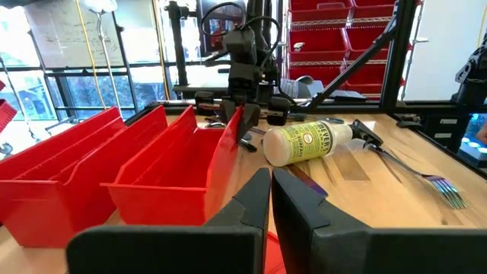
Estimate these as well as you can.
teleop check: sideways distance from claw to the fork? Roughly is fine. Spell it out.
Twenty-nine centimetres to the right

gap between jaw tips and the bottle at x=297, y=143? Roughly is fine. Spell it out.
Thirty-four centimetres

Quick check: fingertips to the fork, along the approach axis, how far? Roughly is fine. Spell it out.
Twenty-three centimetres

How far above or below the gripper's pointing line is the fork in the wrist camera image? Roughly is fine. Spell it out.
Fourteen centimetres down

